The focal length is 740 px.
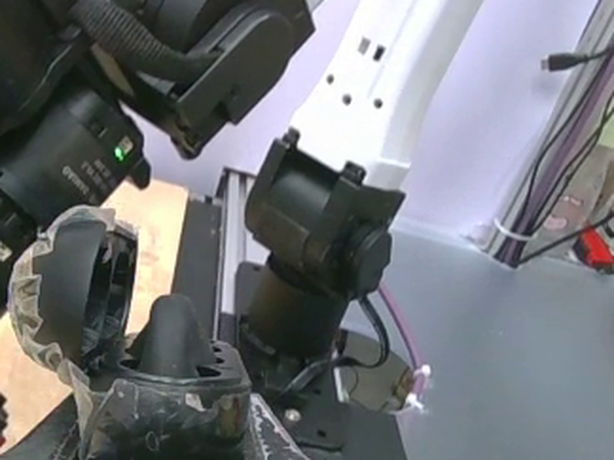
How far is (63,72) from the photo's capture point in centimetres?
23.4

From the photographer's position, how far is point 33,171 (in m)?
0.24

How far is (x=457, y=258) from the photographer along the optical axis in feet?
2.49

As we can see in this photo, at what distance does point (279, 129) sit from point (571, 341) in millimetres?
336

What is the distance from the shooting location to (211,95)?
0.26 metres

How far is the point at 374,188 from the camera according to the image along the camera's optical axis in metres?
0.43

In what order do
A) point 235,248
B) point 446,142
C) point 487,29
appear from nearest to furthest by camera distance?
point 235,248, point 487,29, point 446,142

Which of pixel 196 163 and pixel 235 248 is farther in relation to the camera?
pixel 196 163

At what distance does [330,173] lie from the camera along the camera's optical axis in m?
0.43

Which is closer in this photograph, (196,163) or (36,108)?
(36,108)

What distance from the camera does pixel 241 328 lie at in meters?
0.51

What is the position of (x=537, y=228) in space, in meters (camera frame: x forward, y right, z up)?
(0.792, 0.232, 0.000)

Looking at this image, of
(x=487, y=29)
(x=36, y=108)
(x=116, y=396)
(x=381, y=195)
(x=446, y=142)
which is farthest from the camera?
(x=446, y=142)

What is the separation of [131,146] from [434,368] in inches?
14.37

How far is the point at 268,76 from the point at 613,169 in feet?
2.09

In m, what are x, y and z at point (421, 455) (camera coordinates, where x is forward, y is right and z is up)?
(0.470, 0.072, -0.143)

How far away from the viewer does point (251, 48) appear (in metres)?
0.27

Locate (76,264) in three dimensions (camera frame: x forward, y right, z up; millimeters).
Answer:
(99, -32, -5)

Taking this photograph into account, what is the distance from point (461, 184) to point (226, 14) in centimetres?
55.3

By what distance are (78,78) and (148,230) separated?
384mm

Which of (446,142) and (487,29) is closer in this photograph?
(487,29)

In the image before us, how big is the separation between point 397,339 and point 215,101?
0.36 meters

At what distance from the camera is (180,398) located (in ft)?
0.31
